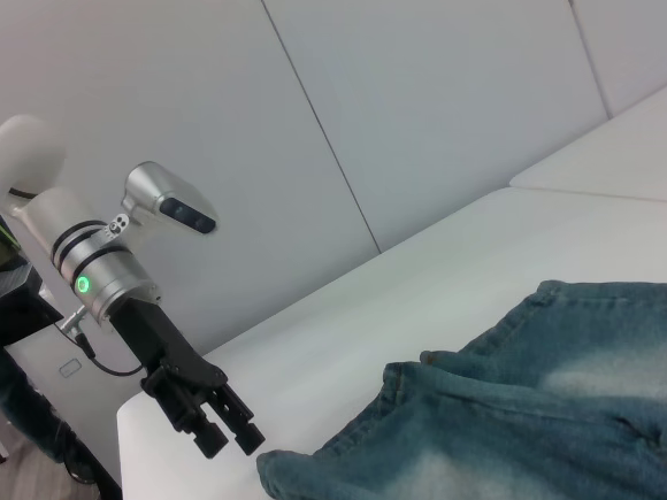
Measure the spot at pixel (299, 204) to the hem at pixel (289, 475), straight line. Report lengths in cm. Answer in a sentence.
Going straight from the spot at pixel (299, 204) to the hem at pixel (289, 475) covers 46.3 cm.
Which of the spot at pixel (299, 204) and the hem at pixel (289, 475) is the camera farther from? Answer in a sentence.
Of the spot at pixel (299, 204) and the hem at pixel (289, 475), the more distant from the viewpoint is the spot at pixel (299, 204).
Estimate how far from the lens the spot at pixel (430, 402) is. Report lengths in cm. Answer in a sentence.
The spot at pixel (430, 402) has a depth from the camera of 54.1 cm.
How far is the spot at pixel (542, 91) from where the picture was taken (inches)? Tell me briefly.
The depth of the spot at pixel (542, 91) is 38.5 in.
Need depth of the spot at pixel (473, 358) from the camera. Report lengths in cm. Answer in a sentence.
The spot at pixel (473, 358) has a depth from the camera of 57.4 cm.
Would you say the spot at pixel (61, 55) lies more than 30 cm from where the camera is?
yes
